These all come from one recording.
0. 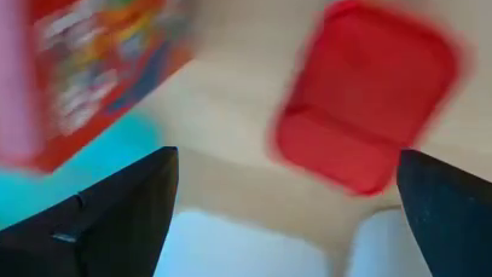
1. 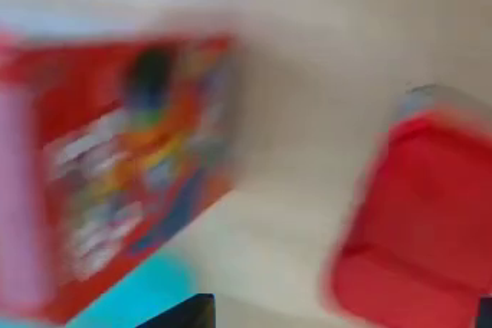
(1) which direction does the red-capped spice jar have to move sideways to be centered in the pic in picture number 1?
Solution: Left
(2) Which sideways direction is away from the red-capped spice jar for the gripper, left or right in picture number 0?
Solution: Left
